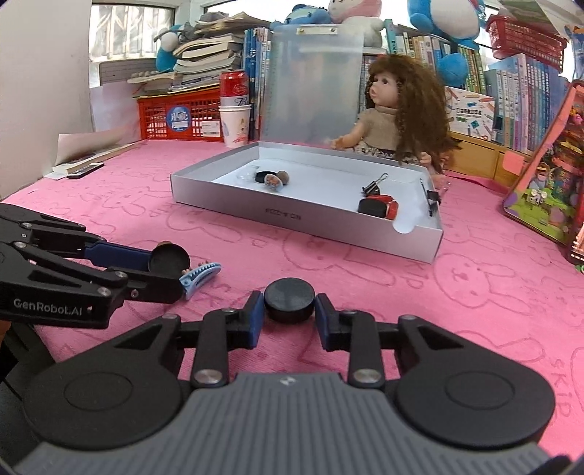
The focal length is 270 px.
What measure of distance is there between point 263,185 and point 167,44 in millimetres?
637

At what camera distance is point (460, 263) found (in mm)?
225

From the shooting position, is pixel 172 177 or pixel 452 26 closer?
pixel 172 177

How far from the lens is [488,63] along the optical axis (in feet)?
1.426

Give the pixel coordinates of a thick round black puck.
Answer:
(289,300)

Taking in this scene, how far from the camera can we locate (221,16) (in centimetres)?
63.7

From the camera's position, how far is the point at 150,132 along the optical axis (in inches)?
30.23

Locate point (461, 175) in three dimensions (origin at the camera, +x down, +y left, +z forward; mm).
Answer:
(-119, -359, 476)

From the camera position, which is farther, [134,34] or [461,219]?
[134,34]

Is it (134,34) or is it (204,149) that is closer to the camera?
(204,149)

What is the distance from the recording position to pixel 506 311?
6.57 inches

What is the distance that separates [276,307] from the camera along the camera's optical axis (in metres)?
0.151

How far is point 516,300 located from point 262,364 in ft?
0.734

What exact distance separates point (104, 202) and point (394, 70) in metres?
0.509

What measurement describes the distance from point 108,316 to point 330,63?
2.033ft

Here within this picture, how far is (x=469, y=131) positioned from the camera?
0.452 m

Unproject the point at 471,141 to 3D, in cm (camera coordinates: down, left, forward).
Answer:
(-19.0, -38.0, 45.2)

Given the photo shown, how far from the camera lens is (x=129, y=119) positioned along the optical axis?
0.721m
